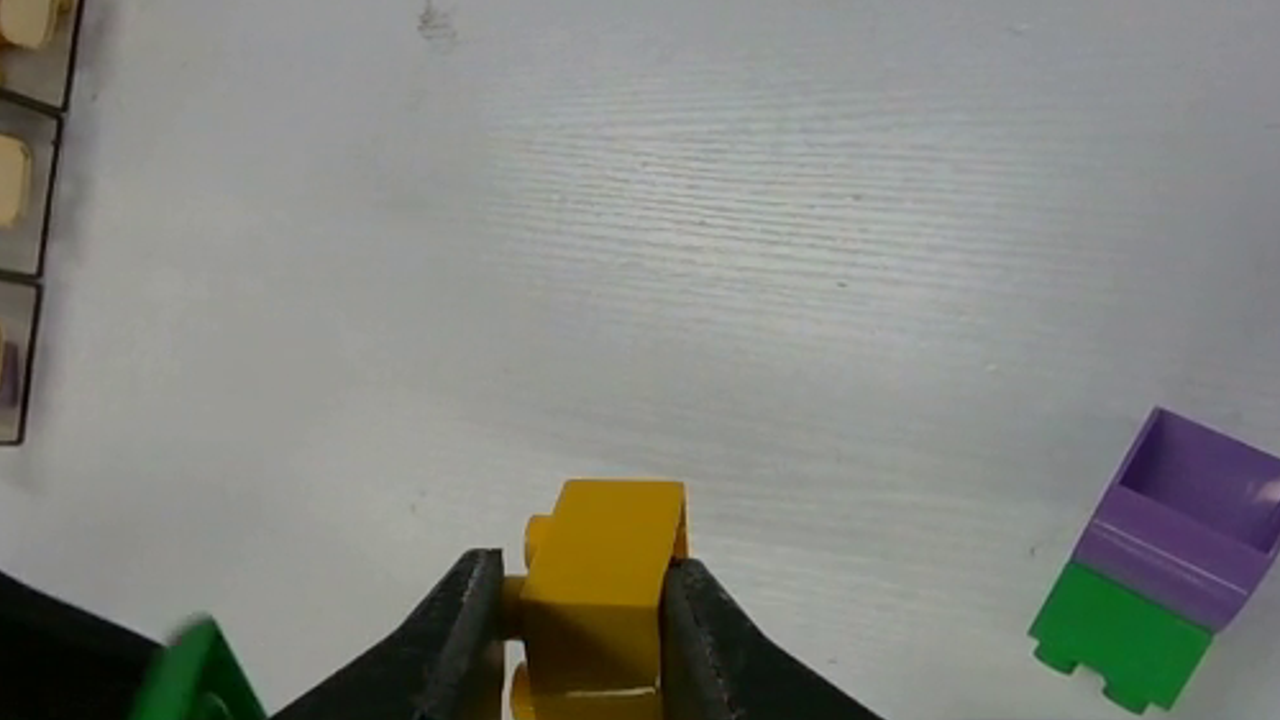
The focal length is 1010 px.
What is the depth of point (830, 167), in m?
0.295
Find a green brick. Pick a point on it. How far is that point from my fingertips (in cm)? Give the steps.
Where the fingertips would meet: at (582, 578), depth ≈ 14.9 cm
Green brick: at (1099, 626), depth ≈ 21.4 cm
Ahead = object depth − fingertip depth = 21.4 − 14.9 = 6.5 cm
Right of the fingertips ≈ 11.0 cm
Down from the fingertips ≈ 2.0 cm
Straight-line distance = √(ahead² + right² + down²) = √(6.5² + 11.0² + 2.0²) = 12.9 cm
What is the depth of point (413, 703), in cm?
9.0
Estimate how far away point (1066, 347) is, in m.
0.264
